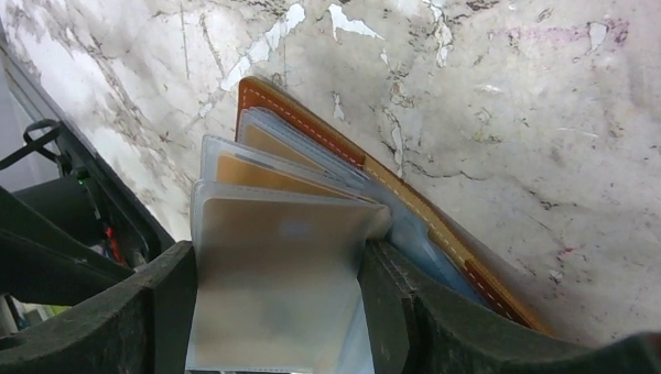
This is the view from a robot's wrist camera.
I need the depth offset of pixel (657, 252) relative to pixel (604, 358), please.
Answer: Something like 5.4 centimeters.
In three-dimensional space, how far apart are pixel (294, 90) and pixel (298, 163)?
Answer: 2.6 centimeters or so.
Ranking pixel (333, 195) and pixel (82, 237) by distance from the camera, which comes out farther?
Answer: That's pixel (82, 237).
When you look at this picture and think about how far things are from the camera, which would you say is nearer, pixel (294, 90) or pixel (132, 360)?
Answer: It looks like pixel (132, 360) is nearer.
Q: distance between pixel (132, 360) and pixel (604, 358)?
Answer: I'd say 7.7 centimeters.
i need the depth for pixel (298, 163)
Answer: The depth is 15.2 centimeters.
